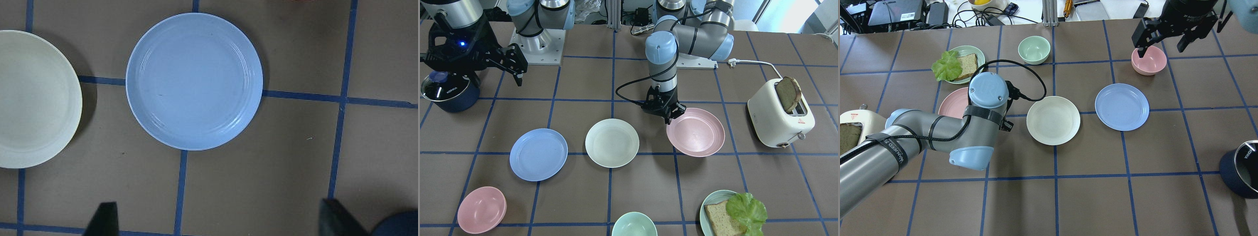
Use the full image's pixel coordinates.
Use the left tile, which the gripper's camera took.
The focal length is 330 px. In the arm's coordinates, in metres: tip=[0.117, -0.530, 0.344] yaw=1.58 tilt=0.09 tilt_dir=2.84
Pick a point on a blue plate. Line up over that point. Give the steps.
Blue plate: pixel (194, 80)
Spot straight below the gripper: (194, 121)
Offset right in the picture ≈ 0.002 m
Offset up in the picture ≈ 0.062 m
Picture right, in the arm's axes = (cos(yaw), sin(yaw)) = (cos(1.58), sin(1.58)) = (-0.009, 1.000)
Picture up, in the arm's axes = (-sin(yaw), cos(yaw)) = (-1.000, -0.009)
Move = offset right × picture right + offset up × picture up = 0.002 × (-0.009, 1.000) + 0.062 × (-1.000, -0.009) = (-0.062, 0.001) m
Target = tip + move = (0.117, -0.530) + (-0.062, 0.001) = (0.055, -0.529) m
Distance to move = √((-0.062)² + 0.001²) = 0.062 m
Already lined up (within 0.02 m)? 0.062 ≥ 0.02, so no
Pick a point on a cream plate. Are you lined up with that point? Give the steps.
Cream plate: pixel (17, 99)
Spot straight below the gripper: (194, 121)
Offset right in the picture ≈ -0.266 m
Offset up in the picture ≈ 0.037 m
Picture right, in the arm's axes = (cos(yaw), sin(yaw)) = (cos(1.58), sin(1.58)) = (-0.009, 1.000)
Picture up, in the arm's axes = (-sin(yaw), cos(yaw)) = (-1.000, -0.009)
Move = offset right × picture right + offset up × picture up = -0.266 × (-0.009, 1.000) + 0.037 × (-1.000, -0.009) = (-0.035, -0.266) m
Target = tip + move = (0.117, -0.530) + (-0.035, -0.266) = (0.082, -0.796) m
Distance to move = √((-0.035)² + (-0.266)²) = 0.268 m
Lined up (within 0.02 m)? 0.268 ≥ 0.02, so no
